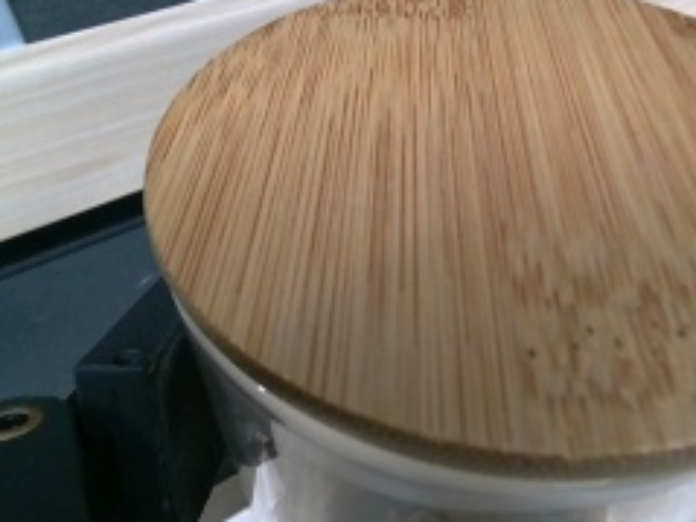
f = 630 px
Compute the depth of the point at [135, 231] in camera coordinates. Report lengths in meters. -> 0.213 m
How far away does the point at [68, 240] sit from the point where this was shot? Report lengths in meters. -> 0.209 m
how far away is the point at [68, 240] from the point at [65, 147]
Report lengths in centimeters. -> 8.5 cm
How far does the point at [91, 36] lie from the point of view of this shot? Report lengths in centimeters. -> 34.1 cm
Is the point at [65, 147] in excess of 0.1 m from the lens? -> Yes
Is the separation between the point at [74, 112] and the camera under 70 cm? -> Yes
